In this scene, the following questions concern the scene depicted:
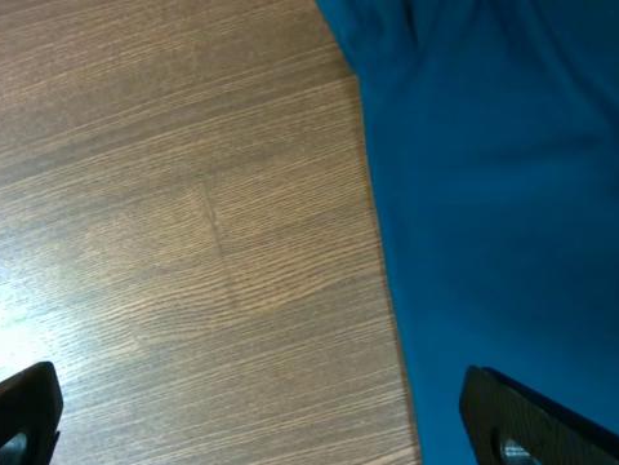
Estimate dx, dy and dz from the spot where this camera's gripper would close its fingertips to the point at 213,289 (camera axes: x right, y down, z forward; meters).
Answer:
(-0.059, 0.006, 0.197)

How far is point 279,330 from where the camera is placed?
292 millimetres

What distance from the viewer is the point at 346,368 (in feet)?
0.96

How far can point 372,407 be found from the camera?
29.2 cm

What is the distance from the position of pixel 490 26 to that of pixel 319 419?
1.011 ft

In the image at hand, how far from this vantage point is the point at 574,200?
0.32 meters

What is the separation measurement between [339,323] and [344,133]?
13.6 cm

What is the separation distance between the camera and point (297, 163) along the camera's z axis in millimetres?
304

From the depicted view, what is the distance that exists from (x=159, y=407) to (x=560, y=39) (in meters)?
0.39

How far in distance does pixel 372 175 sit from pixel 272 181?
71 millimetres

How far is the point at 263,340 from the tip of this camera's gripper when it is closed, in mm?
202

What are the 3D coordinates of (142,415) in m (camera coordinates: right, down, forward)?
(-0.116, 0.127, 0.279)

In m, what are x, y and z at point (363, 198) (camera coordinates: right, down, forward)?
(0.038, -0.025, 0.306)

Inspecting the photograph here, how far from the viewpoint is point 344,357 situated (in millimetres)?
294

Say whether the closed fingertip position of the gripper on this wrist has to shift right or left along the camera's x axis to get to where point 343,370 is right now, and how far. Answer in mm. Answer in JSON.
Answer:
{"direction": "right", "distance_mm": 32}

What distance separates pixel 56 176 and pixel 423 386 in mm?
301

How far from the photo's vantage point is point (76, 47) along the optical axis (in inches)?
11.83

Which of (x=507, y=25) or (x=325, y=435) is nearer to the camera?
(x=325, y=435)

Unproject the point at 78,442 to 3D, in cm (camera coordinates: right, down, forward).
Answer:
(-16.0, 14.5, 27.4)

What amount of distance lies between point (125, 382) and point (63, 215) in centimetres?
12.8

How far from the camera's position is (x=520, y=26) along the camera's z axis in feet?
1.05

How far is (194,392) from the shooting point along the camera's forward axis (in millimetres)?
283

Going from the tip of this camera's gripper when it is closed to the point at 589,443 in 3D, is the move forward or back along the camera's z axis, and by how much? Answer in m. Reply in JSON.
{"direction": "back", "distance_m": 0.030}

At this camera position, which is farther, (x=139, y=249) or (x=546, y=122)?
(x=546, y=122)
